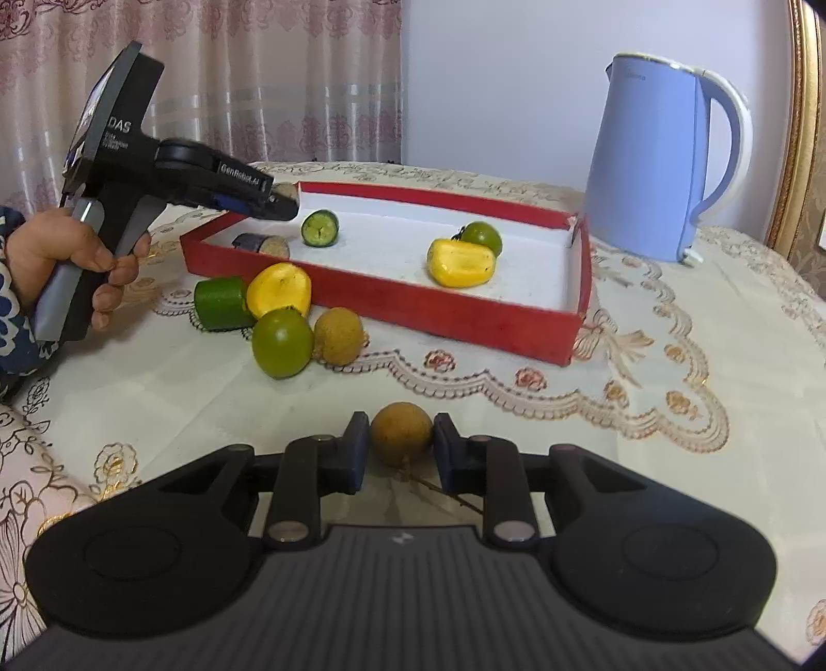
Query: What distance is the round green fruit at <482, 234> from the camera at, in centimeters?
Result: about 30.0 cm
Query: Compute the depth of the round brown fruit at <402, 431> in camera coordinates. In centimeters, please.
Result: about 13.4 cm
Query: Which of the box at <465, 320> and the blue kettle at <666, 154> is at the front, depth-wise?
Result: the box
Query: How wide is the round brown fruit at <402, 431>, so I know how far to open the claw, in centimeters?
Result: about 2.4 cm
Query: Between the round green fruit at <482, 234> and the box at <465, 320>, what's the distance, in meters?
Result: about 0.113 m
